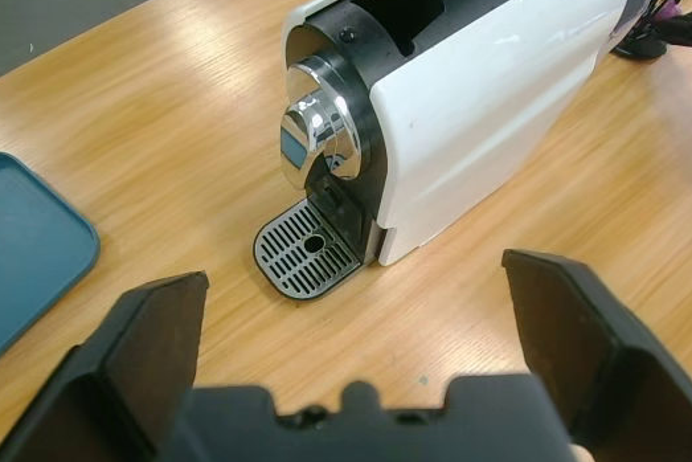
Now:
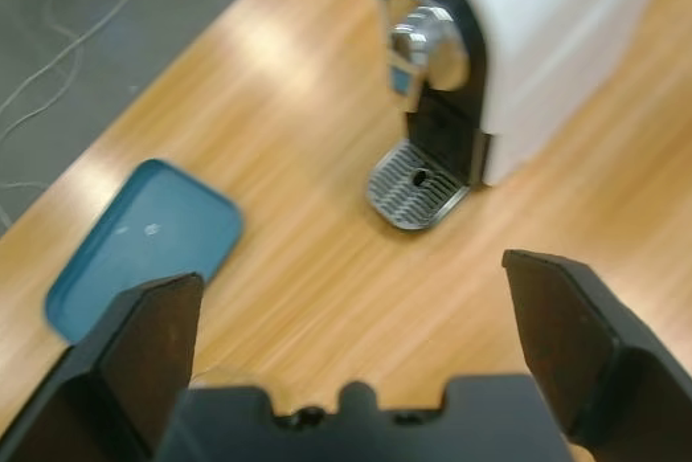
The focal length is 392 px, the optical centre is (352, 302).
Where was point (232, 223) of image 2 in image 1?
[87, 248]
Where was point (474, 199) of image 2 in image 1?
[366, 276]
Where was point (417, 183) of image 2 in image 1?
[310, 249]
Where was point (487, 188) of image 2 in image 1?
[381, 268]
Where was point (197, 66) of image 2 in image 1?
[84, 56]
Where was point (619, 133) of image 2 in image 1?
[507, 236]
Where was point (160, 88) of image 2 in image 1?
[32, 69]
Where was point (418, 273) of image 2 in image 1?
[298, 344]
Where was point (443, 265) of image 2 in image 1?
[326, 339]
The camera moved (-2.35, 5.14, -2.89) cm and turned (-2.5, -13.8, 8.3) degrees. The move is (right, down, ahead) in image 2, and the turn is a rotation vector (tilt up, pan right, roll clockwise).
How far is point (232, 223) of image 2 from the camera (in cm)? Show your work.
Same point in image 1: (87, 248)
Lens distortion: small
With the camera's turn undone = (87, 248) rotated by (2.5, 13.8, -8.3) degrees = (201, 266)
Shift in y = 266 - 223 = 43 px
Pixels from centre = 266 - 302 = -36 px
Depth = (focal length * move down - pixels from centre * move ahead) / shift = (392 * 5.14 - (-36) * (-2.89)) / 43 = (2014.88 - 104.04) / 43 = 1910.84 / 43 = 44.4 cm
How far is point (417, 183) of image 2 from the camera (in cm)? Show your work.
Same point in image 1: (310, 249)
Lens distortion: small
With the camera's turn undone = (310, 249) rotated by (2.5, 13.8, -8.3) degrees = (396, 231)
Shift in y = 231 - 183 = 48 px
Pixels from centre = 231 - 302 = -71 px
Depth = (focal length * move down - pixels from centre * move ahead) / shift = (392 * 5.14 - (-71) * (-2.89)) / 48 = (2014.88 - 205.19) / 48 = 1809.69 / 48 = 37.7 cm
